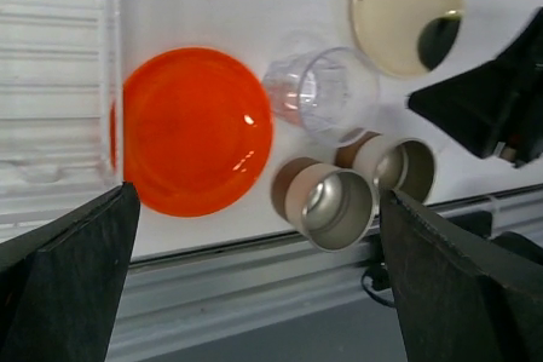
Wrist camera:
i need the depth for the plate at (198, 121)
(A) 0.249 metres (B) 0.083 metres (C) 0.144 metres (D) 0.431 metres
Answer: D
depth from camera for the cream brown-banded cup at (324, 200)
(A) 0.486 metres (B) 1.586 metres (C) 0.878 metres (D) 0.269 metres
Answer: A
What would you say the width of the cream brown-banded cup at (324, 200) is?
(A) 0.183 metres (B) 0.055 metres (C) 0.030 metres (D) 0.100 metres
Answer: D
